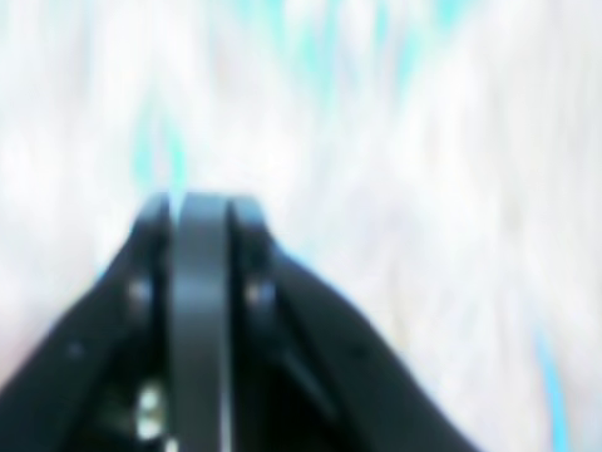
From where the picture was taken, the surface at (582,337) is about 21 cm away.
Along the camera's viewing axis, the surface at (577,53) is 24 cm out.
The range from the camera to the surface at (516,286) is 21 cm.
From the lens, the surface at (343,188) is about 20 cm away.
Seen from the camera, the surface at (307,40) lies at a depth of 21 cm.
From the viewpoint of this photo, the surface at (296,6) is 21 cm away.
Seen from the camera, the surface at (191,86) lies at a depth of 19 cm.
